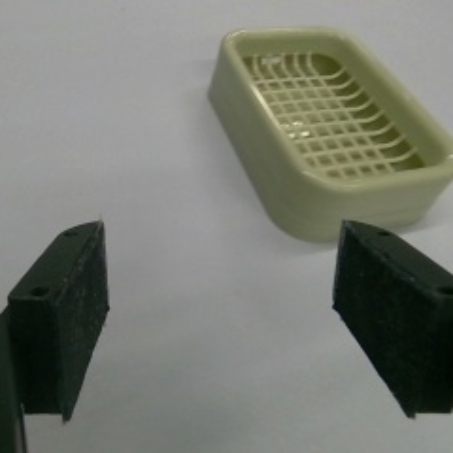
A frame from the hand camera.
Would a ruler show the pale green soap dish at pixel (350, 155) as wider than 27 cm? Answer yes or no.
no
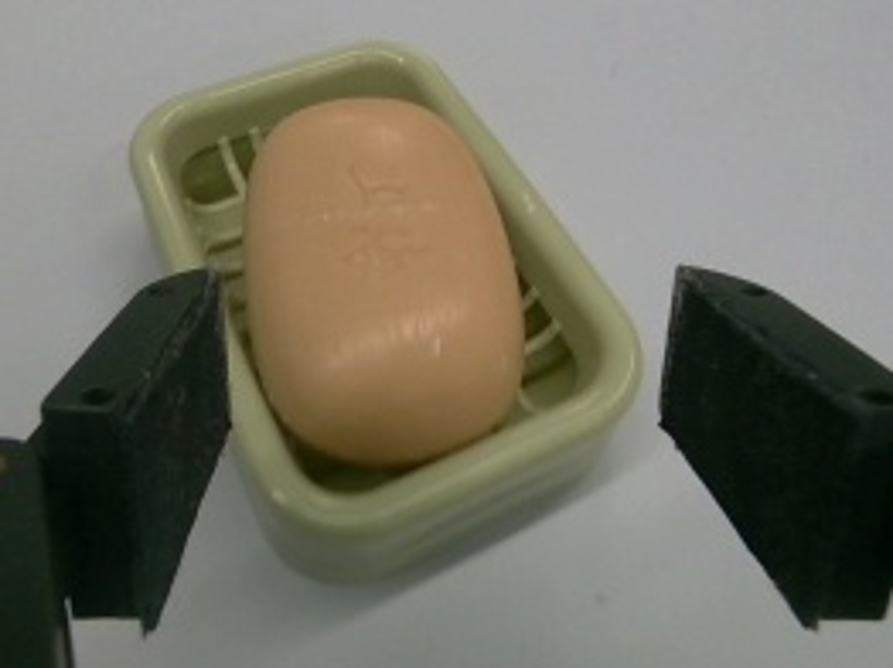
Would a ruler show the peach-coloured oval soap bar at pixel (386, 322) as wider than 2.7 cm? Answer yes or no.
yes
